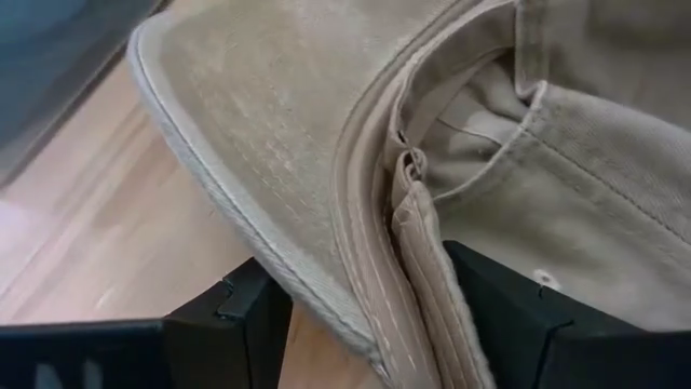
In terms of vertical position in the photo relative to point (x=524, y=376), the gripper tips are further up.
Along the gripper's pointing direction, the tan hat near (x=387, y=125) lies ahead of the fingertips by 20 millimeters.
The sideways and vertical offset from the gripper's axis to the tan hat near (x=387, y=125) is 3 millimeters to the right and 38 millimeters up.
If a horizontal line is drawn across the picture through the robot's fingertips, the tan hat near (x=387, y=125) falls above it.
